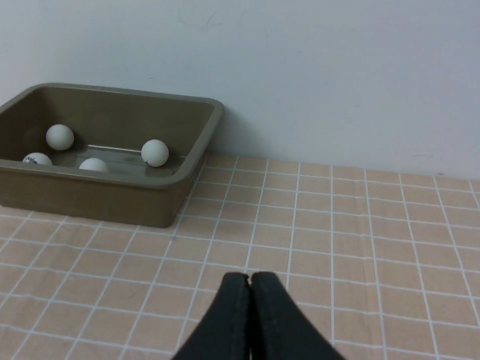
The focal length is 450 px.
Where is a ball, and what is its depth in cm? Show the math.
Position in the image: (155, 151)
Endpoints: (141, 153), (168, 153)
Apparent span = 168 - 141 = 27 px
Real span: about 4.0 cm
Depth = focal length * real span / apparent span = 450 * 4.0 / 27 = 66.7 cm
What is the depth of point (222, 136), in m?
0.701
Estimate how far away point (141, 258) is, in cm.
52.5
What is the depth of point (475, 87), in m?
0.584
